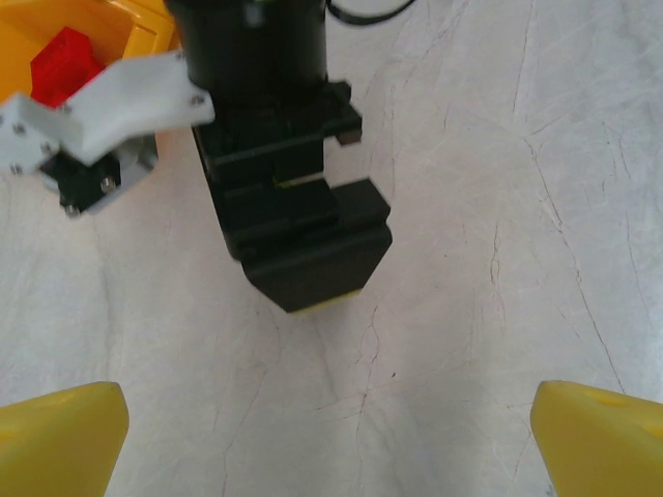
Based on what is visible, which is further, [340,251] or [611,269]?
[611,269]

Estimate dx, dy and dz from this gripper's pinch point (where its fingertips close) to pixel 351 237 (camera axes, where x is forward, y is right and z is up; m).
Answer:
(0.064, 0.009, 0.040)

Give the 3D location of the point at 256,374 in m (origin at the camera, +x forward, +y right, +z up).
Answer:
(0.263, -0.045, -0.080)

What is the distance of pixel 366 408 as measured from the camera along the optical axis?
0.231 m

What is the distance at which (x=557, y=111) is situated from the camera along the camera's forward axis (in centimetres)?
22.5

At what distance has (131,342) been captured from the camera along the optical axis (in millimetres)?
310

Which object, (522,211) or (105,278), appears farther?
(105,278)

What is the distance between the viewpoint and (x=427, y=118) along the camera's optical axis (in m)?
0.255

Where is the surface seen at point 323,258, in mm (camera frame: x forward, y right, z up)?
(155, -1, -3)

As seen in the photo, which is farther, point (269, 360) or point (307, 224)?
point (269, 360)

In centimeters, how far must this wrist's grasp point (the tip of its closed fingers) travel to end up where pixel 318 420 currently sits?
16.1

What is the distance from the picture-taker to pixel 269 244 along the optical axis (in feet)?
0.491

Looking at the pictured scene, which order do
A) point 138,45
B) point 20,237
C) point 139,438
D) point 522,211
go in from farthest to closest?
point 20,237 → point 138,45 → point 139,438 → point 522,211

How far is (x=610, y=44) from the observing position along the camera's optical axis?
22.2 cm

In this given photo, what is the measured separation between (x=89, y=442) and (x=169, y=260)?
9.70 inches

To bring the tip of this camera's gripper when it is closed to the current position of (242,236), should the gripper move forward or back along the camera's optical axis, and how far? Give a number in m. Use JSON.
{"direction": "forward", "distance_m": 0.046}

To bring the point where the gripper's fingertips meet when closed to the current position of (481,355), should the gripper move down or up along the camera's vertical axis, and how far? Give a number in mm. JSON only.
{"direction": "down", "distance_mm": 21}

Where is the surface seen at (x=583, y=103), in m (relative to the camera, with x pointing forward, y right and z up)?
(0.221, 0.142, 0.081)

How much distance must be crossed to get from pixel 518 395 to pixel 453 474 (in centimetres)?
5.3

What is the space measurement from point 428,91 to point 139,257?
250 millimetres

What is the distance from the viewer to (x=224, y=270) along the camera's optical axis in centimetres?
29.0

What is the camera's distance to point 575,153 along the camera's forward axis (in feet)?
0.711

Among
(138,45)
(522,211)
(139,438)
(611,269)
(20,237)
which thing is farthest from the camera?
(20,237)

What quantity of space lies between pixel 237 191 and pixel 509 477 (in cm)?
18.7

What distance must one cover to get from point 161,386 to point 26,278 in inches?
7.82

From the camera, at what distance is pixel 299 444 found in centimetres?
24.2

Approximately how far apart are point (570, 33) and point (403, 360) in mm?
210
